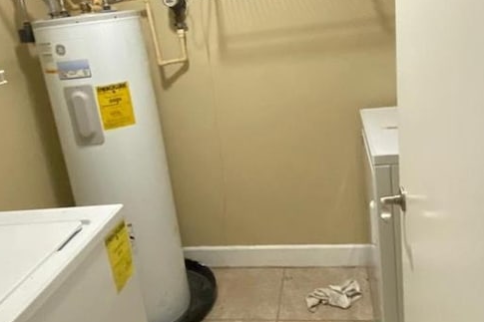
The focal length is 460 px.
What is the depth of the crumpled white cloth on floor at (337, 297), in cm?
220.1
